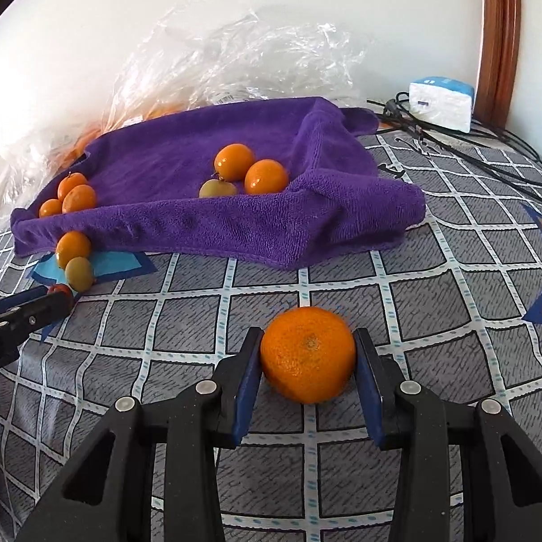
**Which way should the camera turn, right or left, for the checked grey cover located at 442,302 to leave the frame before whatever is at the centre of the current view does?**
left

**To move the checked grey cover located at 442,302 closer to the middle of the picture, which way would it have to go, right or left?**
left

